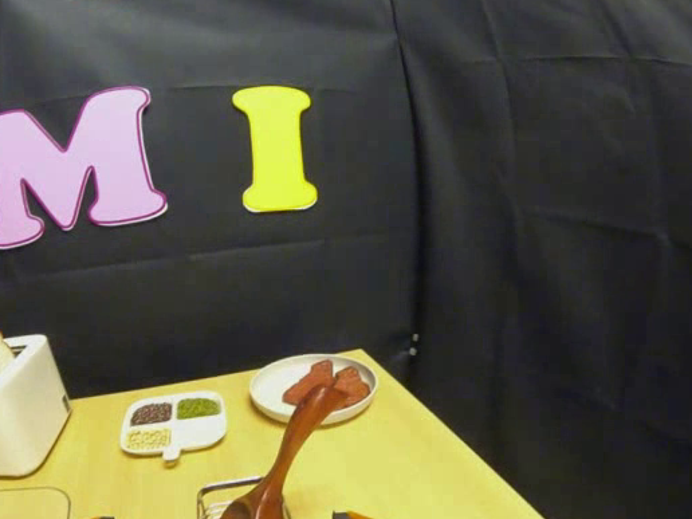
- Which is closer to where the photo was taken from, the spot at pixel (452, 262) or the spot at pixel (192, 34)? Reply in plain English.
- Looking at the spot at pixel (452, 262) and the spot at pixel (192, 34), what sits nearer the lens is the spot at pixel (192, 34).
- does the spot at pixel (262, 290) sit further than 40 cm away from the lens
Return a boolean.
- true
- Going by depth from the camera, is the spot at pixel (82, 331) the nearer one relative to the spot at pixel (22, 341)? Return a boolean.
- false
- Find the distance between the spot at pixel (193, 496) and the camera. Reply in plain English.
- Looking through the camera, the spot at pixel (193, 496) is about 39.4 cm away.
- From the camera, how far is the spot at pixel (14, 492)? Reply in plain English.
- The depth of the spot at pixel (14, 492) is 34.0 cm.
- Compute the norm of the vector from the spot at pixel (22, 341) to the spot at pixel (452, 262). Reply in plain English.
- The direct distance between the spot at pixel (22, 341) and the spot at pixel (452, 262) works out to 89.8 cm.
